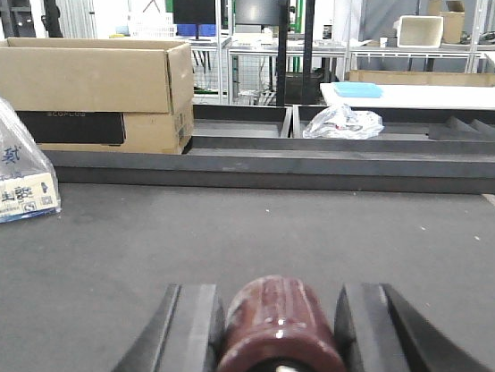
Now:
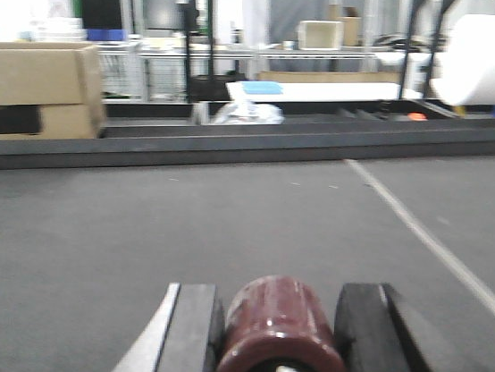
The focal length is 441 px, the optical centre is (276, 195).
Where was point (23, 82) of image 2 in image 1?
[106, 87]
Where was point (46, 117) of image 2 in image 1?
[128, 126]
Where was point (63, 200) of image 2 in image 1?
[140, 230]
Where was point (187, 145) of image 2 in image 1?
[283, 166]
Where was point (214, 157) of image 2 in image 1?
[314, 182]
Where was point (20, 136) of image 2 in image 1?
[100, 146]
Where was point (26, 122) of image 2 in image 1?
[107, 131]
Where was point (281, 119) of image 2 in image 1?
[382, 128]
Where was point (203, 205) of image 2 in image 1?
[303, 250]
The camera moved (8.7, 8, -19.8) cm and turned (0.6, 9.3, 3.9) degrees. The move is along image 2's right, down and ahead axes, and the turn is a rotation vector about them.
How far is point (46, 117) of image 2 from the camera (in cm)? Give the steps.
Same point in image 1: (128, 126)
Lens distortion: small
With the camera's turn undone = (128, 126) rotated by (-0.6, -9.3, -3.9) degrees = (39, 139)
Parallax in y = 139 − 117 = 22 px
Pixels from centre = 139 − 195 = -56 px
Depth = (focal length × move down − pixels from centre × move ahead) / parallax = (441 × 8 − (-56) × (-19.8)) / 22 = (3528 − 1108.8) / 22 = 2419.2 / 22 = 110.0 cm
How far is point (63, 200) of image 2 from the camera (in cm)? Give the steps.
Same point in image 1: (140, 230)
Lens distortion: small
With the camera's turn undone = (140, 230) rotated by (-0.6, -9.3, -3.9) degrees = (60, 249)
Parallax in y = 249 − 200 = 49 px
Pixels from centre = 249 − 195 = 54 px
Depth = (focal length × move down − pixels from centre × move ahead) / parallax = (441 × 8 − 54 × (-19.8)) / 49 = (3528 − (-1069.2)) / 49 = 4597.2 / 49 = 93.8 cm
